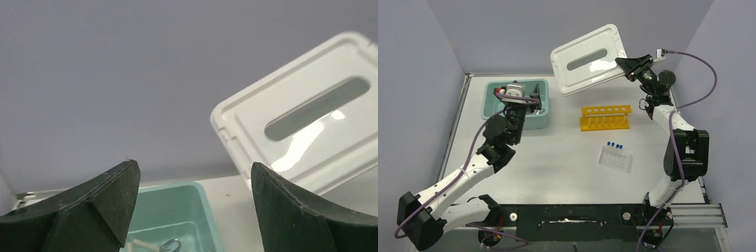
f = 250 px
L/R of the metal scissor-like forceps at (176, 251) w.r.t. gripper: left
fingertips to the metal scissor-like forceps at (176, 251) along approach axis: 5.7 cm
